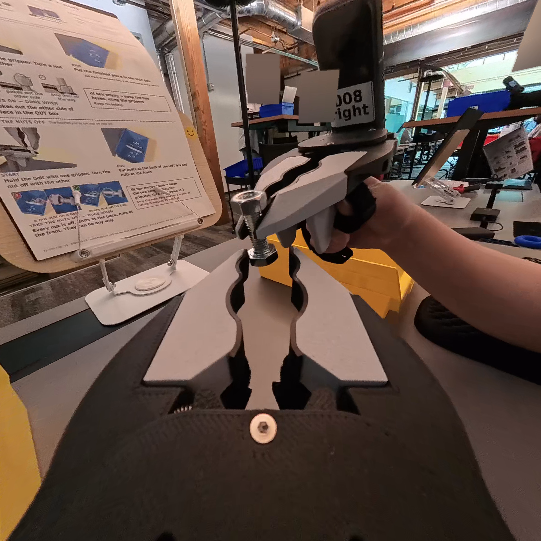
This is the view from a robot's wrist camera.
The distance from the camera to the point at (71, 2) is 39.8 cm.
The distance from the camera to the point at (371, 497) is 4.1 cm.
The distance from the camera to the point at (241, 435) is 4.9 cm.
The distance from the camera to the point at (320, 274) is 10.8 cm.
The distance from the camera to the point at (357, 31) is 15.2 cm.
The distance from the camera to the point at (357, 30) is 15.2 cm.
